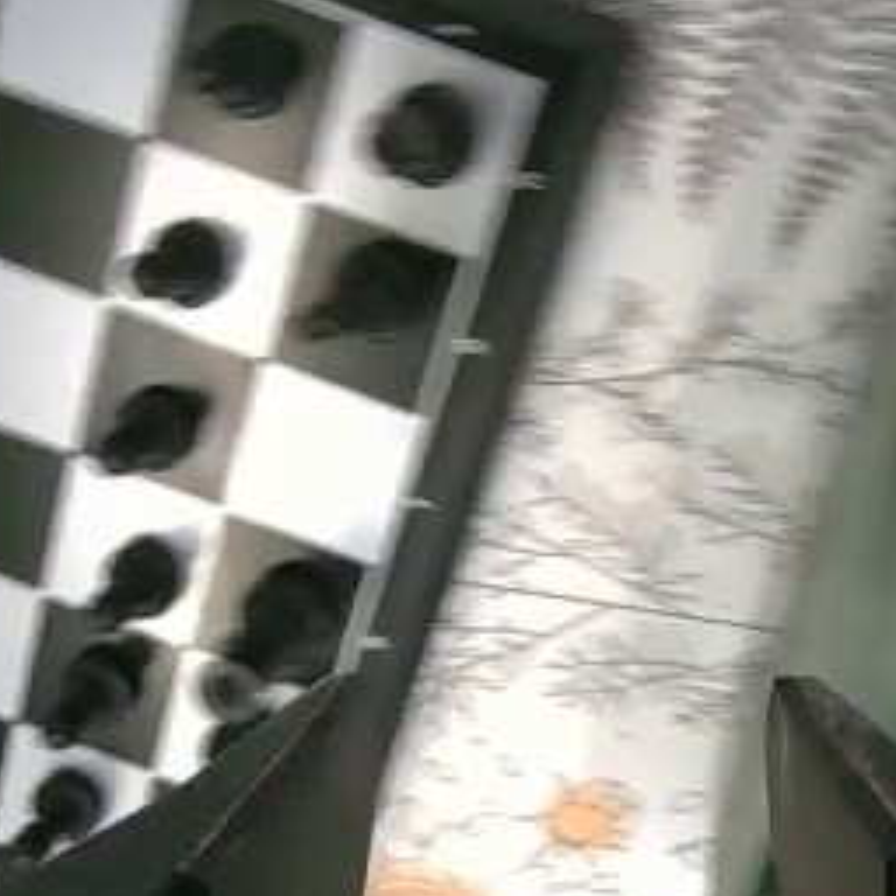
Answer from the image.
1. Q: distance between the chessboard near x=8, y=243 and the black pawn near x=428, y=131? Roughly is fine.
8 cm
2. What's the camera's distance to the chessboard near x=8, y=243? Roughly is fine.
26 cm
